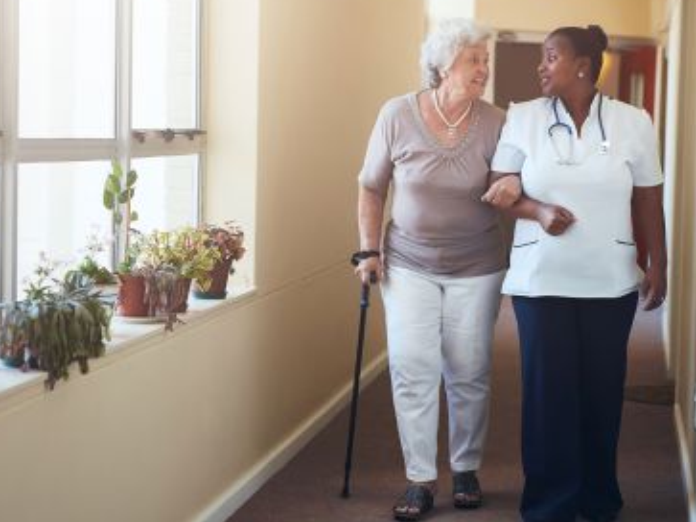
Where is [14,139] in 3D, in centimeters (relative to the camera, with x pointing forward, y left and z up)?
(342, 77, 28)

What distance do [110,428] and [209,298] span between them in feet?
3.21

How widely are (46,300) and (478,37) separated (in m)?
1.87

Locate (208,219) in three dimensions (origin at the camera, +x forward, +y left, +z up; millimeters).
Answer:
(4883, 462, 137)

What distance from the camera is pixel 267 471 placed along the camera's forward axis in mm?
5075

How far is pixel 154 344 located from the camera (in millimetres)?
3916

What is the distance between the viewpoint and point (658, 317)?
10.4 m

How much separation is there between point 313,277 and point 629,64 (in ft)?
30.0

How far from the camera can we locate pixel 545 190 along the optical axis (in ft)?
14.2

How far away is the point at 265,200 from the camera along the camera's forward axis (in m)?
4.96

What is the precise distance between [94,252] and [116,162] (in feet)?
1.07

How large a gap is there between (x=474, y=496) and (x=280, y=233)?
116 cm

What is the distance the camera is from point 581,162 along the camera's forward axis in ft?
14.2

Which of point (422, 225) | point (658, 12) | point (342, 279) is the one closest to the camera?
point (422, 225)

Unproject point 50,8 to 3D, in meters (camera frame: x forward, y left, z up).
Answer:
(3.67, 0.74, 0.63)

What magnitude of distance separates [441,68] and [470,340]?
34.4 inches

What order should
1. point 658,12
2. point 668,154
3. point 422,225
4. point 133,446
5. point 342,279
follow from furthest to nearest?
point 658,12
point 668,154
point 342,279
point 422,225
point 133,446

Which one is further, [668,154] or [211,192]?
[668,154]

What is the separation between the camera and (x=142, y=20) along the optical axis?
14.4ft

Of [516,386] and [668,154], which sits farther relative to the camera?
[668,154]

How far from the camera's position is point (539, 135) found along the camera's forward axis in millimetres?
4371

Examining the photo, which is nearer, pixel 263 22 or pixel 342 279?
pixel 263 22

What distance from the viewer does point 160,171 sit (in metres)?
4.56
